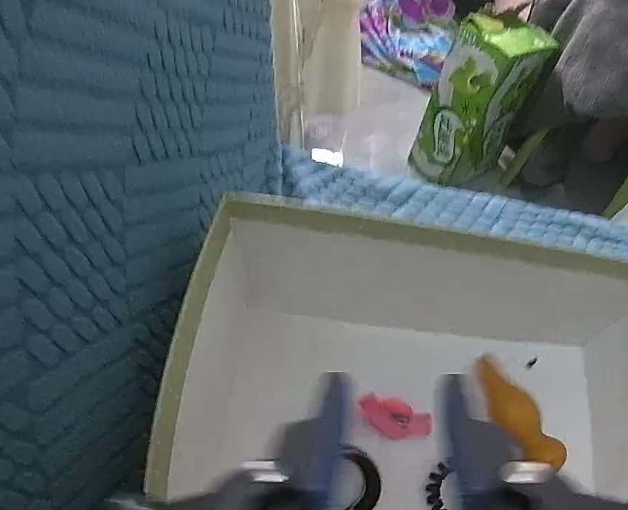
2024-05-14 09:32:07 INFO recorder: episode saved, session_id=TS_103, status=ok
Q1. Is distance camera to the pale green box at column 198, row 312 smaller than 10 cm?
A1. no

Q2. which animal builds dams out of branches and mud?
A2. The beaver

Q3. Tell me: the orange gourd charm at column 517, row 411 or the surface at column 501, row 205, which is nearer the camera?
A3. Looks like the orange gourd charm at column 517, row 411.

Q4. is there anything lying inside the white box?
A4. Yes, there are a few small items lying in it.

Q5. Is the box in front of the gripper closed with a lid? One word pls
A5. No

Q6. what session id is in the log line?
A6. The session id is TS_103.

Q7. From the pale green box at column 198, row 312, how far is the orange gourd charm at column 517, row 411?
A7. I get 18.6 cm.

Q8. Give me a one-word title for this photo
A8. Box

